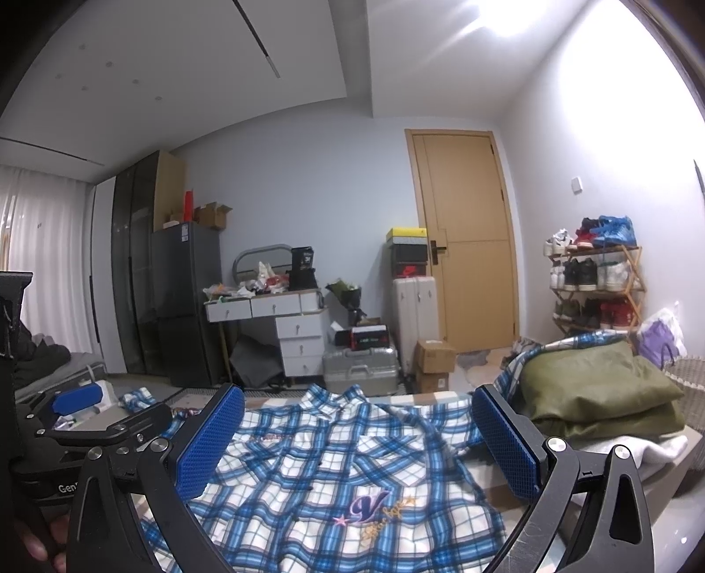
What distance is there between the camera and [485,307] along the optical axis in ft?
7.596

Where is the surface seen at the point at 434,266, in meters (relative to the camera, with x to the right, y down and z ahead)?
(0.661, -0.322, 2.291)

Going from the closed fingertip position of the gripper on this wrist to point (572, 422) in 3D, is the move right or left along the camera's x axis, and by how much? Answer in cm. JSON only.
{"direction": "right", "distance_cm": 26.2}

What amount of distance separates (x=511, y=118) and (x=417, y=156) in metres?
1.052

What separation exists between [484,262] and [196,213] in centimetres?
270.1

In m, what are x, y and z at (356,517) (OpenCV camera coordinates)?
(-0.004, 0.333, 0.322)

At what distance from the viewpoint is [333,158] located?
2211mm

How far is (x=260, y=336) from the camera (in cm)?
207.7

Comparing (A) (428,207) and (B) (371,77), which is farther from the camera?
(A) (428,207)

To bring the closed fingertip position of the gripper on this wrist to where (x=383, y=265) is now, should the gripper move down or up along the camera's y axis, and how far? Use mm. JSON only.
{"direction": "up", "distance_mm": 354}

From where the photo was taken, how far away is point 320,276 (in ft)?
7.519

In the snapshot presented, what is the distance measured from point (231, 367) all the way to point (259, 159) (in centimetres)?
192.4

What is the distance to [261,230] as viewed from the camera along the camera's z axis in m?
2.260

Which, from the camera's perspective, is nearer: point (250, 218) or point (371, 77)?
point (371, 77)

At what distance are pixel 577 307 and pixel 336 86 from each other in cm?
249.7

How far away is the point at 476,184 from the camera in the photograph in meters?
2.221

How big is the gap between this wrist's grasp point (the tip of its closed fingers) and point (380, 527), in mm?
345

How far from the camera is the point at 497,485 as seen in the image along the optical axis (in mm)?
347

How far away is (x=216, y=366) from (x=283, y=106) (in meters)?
2.410

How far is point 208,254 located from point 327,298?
112.4 cm

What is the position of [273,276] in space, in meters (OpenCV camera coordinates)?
(-0.692, -0.212, 2.109)

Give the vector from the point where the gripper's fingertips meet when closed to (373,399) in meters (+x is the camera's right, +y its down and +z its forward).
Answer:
(0.043, 0.258, 0.652)

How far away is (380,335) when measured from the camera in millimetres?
1691

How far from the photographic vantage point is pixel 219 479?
38.5cm
